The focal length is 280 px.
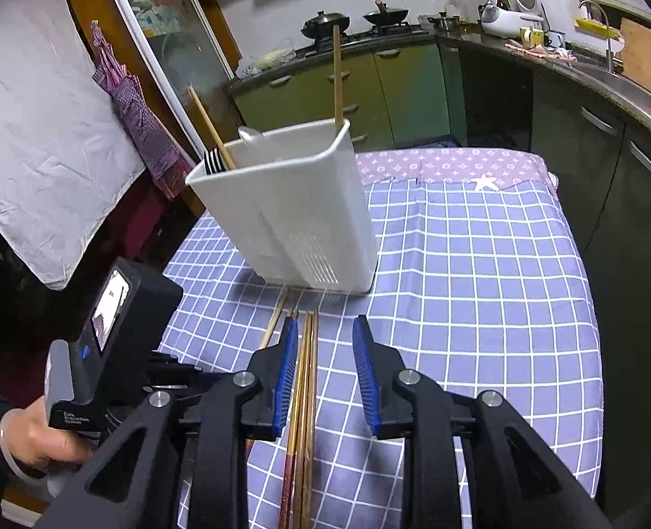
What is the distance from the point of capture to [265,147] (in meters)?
0.230

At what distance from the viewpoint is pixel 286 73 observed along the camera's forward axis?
1320 mm

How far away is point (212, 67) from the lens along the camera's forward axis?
1.257 m

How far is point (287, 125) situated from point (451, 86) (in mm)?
1044

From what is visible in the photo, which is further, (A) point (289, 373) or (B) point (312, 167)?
(B) point (312, 167)

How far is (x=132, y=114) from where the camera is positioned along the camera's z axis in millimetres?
848

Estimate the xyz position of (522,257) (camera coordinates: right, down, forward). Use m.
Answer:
(0.208, -0.006, 0.240)

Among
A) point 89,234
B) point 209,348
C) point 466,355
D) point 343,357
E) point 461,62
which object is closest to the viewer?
point 466,355

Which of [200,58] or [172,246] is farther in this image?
[172,246]

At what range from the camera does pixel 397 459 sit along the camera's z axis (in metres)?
0.169

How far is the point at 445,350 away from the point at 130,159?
55.20 inches

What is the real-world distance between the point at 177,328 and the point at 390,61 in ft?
5.402

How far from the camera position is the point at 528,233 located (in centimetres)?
25.4

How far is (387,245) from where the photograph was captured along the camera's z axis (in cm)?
30.9

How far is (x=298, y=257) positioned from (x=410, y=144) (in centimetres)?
173.4

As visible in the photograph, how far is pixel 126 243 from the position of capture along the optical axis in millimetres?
1085

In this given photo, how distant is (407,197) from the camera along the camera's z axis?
1.146ft

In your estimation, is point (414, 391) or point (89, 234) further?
point (89, 234)

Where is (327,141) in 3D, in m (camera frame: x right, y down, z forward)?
(0.002, -0.099, 0.208)

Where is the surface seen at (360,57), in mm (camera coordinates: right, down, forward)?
(203, -1163, 1235)

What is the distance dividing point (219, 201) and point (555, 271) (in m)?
0.336

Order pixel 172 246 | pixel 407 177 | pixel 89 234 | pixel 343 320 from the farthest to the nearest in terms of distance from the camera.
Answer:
pixel 172 246 > pixel 89 234 > pixel 407 177 > pixel 343 320

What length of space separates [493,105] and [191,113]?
1368mm
